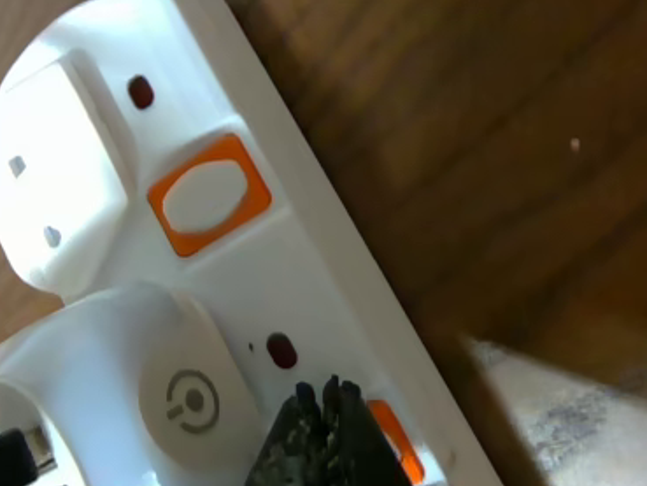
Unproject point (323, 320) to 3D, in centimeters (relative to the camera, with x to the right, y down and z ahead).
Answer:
(0.0, 1.4, 10.1)

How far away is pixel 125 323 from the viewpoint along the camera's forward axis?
0.08 metres

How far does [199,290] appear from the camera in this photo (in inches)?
4.18

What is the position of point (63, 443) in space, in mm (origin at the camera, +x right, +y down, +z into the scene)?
(-36, 28, 78)

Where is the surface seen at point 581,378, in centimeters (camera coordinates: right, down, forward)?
(4.5, 2.4, 10.2)

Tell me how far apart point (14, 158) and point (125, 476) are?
0.260ft

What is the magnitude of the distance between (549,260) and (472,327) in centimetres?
2.0

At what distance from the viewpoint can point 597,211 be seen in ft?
0.31

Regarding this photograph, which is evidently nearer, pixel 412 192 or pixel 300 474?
pixel 300 474

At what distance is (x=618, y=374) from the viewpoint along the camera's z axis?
0.323ft

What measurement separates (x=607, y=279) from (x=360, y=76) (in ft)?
0.19

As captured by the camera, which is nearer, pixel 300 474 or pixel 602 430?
pixel 300 474

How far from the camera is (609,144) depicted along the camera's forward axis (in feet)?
0.30

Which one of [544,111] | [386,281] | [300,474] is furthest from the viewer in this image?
[386,281]

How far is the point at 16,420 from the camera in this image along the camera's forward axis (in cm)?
8.6

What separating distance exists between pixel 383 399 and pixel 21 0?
0.15 m

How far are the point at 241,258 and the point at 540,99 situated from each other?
0.06 meters

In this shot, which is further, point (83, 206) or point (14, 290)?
point (14, 290)

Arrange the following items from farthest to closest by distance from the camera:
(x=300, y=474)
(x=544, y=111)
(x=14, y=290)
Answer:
(x=14, y=290), (x=544, y=111), (x=300, y=474)

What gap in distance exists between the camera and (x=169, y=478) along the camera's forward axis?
77 millimetres

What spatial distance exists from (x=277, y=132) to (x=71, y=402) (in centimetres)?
5.9

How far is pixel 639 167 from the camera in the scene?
91 mm

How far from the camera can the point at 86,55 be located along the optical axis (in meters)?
0.11
